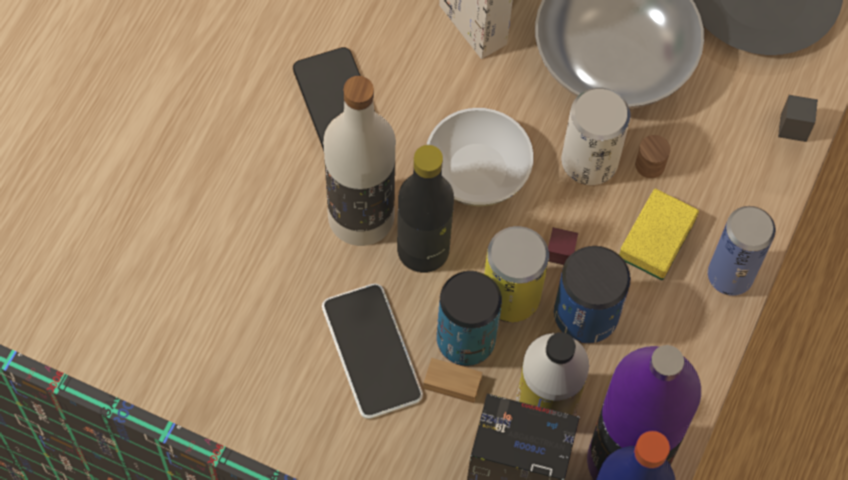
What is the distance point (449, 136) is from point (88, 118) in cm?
42.2

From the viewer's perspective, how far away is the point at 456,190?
2154 mm

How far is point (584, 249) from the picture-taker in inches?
79.33

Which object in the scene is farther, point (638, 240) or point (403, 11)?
point (403, 11)

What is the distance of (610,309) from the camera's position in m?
2.00

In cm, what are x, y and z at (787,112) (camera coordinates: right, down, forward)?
(41.8, -14.7, 215.8)

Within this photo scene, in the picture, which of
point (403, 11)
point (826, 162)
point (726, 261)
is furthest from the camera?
point (826, 162)

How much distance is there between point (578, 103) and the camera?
2.07 metres

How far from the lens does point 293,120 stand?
2.19 m

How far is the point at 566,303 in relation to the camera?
6.623 feet

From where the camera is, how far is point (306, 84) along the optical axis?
7.234ft

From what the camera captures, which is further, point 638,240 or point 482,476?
point 638,240

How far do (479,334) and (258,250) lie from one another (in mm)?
296

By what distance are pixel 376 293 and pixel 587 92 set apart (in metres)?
0.32

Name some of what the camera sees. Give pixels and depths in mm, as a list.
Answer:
- can (741,250): 2002 mm

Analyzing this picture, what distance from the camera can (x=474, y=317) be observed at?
1.97 m

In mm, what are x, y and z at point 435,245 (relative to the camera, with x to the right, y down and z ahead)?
(13, 6, 2055)

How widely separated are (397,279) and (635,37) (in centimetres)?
42.3
